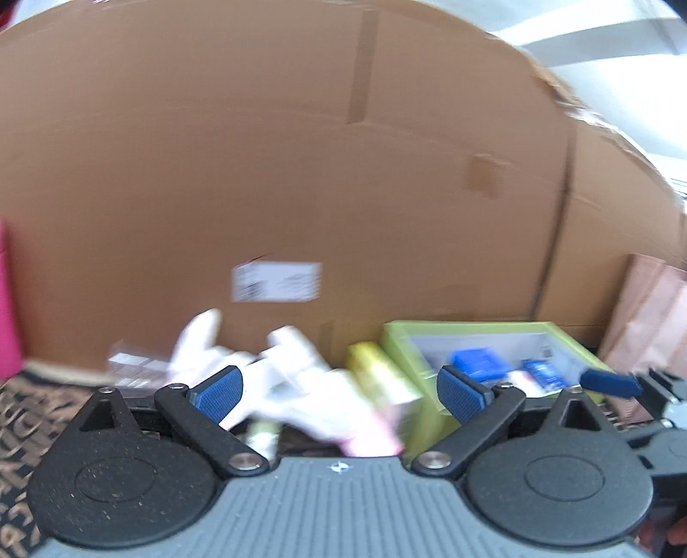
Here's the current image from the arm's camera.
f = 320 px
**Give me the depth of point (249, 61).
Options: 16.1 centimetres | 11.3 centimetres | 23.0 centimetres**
23.0 centimetres

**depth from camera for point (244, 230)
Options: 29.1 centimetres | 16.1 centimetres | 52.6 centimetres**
29.1 centimetres

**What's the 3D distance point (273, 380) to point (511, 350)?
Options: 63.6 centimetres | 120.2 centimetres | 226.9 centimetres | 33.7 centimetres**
33.7 centimetres

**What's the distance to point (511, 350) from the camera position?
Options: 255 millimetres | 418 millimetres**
418 millimetres

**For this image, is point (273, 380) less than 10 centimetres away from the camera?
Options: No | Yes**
No

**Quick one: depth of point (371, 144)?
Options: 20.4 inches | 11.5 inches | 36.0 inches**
11.5 inches

